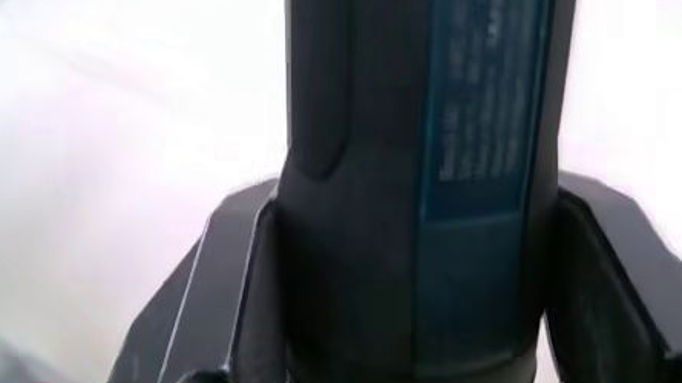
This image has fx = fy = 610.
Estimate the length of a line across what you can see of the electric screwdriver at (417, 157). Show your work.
Actual span ≈ 3.3 cm
Endpoints: (288, 154), (556, 162)
Span in pixels = √((556 - 288)² + (162 - 154)²) = 268 px
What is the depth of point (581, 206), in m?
0.076
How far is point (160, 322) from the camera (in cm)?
6.3
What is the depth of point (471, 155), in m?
0.066
